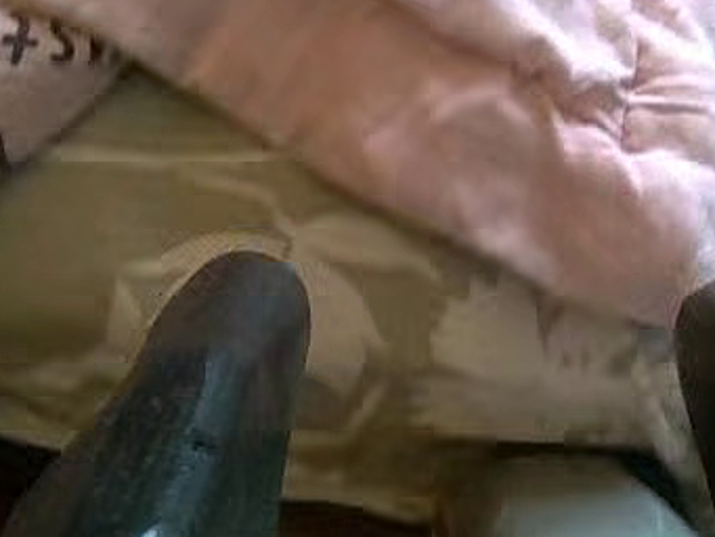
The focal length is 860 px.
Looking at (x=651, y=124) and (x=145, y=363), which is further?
(x=651, y=124)

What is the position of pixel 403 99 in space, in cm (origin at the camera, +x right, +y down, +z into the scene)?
(1.3, -4.4, 22.3)

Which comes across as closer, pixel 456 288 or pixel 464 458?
pixel 456 288

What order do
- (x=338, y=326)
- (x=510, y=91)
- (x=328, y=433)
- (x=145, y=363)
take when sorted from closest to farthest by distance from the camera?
1. (x=145, y=363)
2. (x=510, y=91)
3. (x=338, y=326)
4. (x=328, y=433)

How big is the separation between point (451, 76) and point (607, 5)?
5.2 cm

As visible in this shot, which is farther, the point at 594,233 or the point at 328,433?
the point at 328,433

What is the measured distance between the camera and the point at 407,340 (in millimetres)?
254

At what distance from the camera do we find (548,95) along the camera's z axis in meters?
0.22

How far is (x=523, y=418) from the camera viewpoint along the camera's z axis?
0.27 meters

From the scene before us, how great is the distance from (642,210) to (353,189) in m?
0.08

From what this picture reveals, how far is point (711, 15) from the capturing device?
0.25 m

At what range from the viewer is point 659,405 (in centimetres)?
25.3

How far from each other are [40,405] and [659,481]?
0.23 metres

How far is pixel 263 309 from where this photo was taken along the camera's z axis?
0.09 metres

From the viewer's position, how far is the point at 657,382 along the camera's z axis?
0.815ft

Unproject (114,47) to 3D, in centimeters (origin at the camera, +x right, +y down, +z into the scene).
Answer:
(-6.4, -5.9, 23.3)

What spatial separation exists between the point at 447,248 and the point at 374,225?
22mm

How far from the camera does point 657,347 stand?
0.24 m

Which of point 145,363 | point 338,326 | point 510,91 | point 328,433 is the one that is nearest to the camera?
point 145,363

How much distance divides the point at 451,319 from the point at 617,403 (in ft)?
0.19

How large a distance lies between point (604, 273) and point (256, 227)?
0.10m

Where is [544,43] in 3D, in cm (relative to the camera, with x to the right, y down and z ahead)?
(4.9, -5.8, 21.6)

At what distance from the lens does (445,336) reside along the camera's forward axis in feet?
0.83
